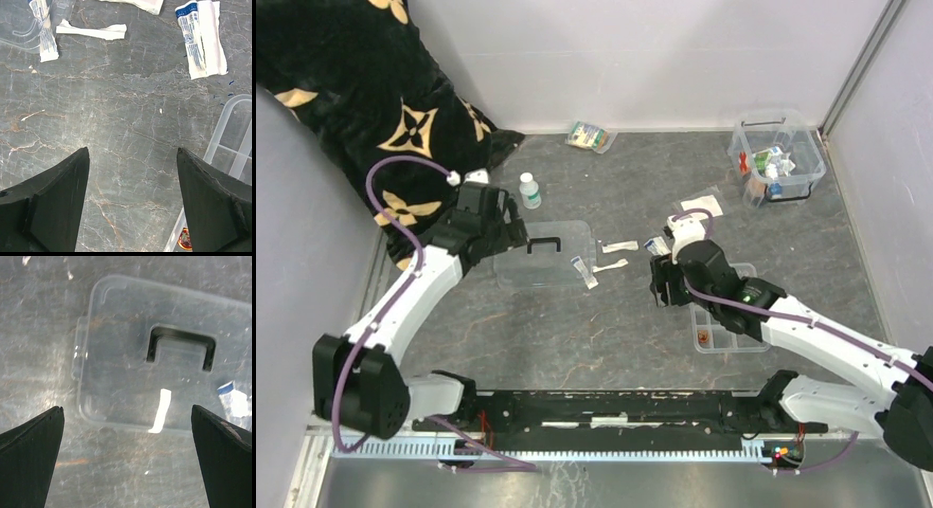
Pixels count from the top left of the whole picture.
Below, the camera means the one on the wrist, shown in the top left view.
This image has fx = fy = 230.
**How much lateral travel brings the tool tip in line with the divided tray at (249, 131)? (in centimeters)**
About 12.3 centimeters to the right.

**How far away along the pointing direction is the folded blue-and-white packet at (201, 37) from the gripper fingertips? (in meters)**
Close to 0.149 meters.

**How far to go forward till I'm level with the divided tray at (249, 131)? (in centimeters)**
Roughly 6.6 centimeters ahead of the tips.

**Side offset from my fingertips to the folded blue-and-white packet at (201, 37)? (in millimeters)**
74 millimeters to the right, more or less.

